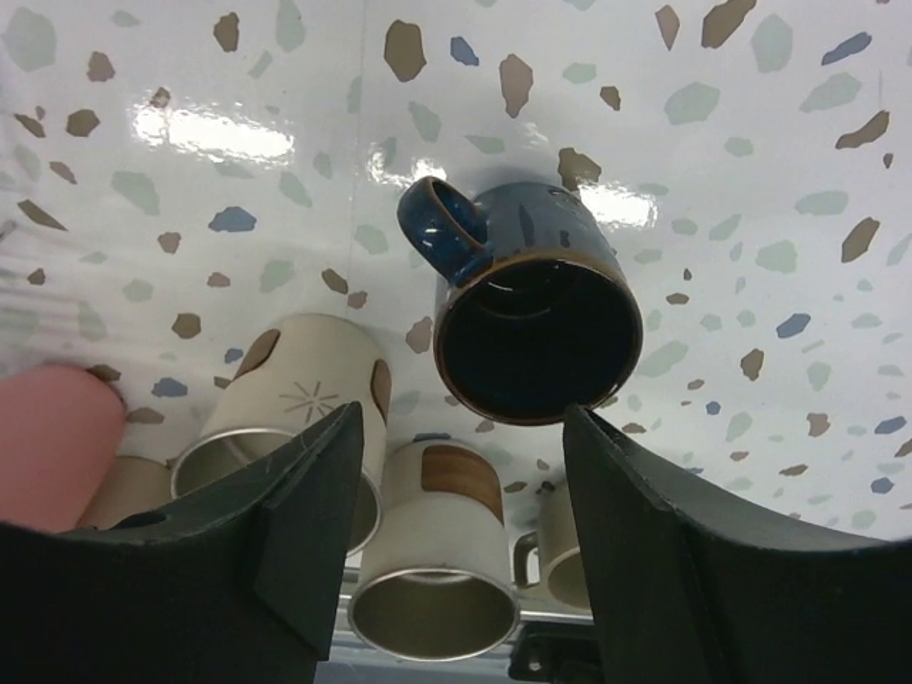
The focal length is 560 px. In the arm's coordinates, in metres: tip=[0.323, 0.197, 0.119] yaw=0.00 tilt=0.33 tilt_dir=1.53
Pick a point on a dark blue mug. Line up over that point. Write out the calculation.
Dark blue mug: pixel (539, 321)
Going straight down, the gripper lands at: (461, 348)
Offset right in the picture ≈ 0.031 m
Offset up in the picture ≈ -0.013 m, after correcting for the viewing angle (in raw pixels, the point is above the landing spot)
Picture right, in the arm's axes = (cos(yaw), sin(yaw)) = (cos(0.00), sin(0.00)) = (1.000, 0.000)
Picture up, in the arm's axes = (-sin(yaw), cos(yaw)) = (0.000, 1.000)
Move = offset right × picture right + offset up × picture up = 0.031 × (1.000, 0.000) + (-0.013) × (0.000, 1.000) = (0.031, -0.013) m
Target = tip + move = (0.323, 0.197) + (0.031, -0.013) = (0.354, 0.184) m
Distance to move = √(0.031² + (-0.013)²) = 0.034 m
Already lined up (within 0.02 m)? 0.034 ≥ 0.02, so no
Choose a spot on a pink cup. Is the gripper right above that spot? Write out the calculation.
Pink cup: pixel (61, 416)
Going straight down, the gripper lands at: (461, 348)
Offset right in the picture ≈ -0.175 m
Offset up in the picture ≈ -0.057 m
Picture right, in the arm's axes = (cos(yaw), sin(yaw)) = (cos(0.00), sin(0.00)) = (1.000, 0.000)
Picture up, in the arm's axes = (-sin(yaw), cos(yaw)) = (0.000, 1.000)
Move = offset right × picture right + offset up × picture up = -0.175 × (1.000, 0.000) + (-0.057) × (0.000, 1.000) = (-0.175, -0.057) m
Target = tip + move = (0.323, 0.197) + (-0.175, -0.057) = (0.148, 0.140) m
Distance to move = √((-0.175)² + (-0.057)²) = 0.184 m
Lined up (within 0.02 m)? 0.184 ≥ 0.02, so no
